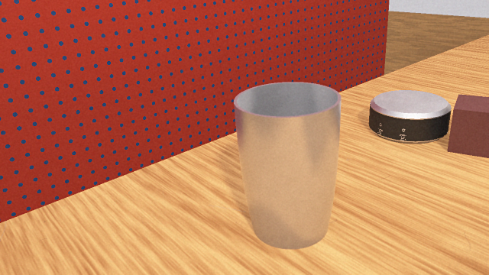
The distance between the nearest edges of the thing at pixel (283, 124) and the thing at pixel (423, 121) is 14.9 centimetres.
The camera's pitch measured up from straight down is 66°.
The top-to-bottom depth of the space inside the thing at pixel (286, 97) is 10.1 centimetres.
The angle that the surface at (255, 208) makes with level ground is 84°.
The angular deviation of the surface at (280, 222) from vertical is 7°.
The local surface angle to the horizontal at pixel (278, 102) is 89°.
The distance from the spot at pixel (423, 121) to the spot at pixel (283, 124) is 23.7 centimetres.
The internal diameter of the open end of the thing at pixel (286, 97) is 6.9 centimetres.
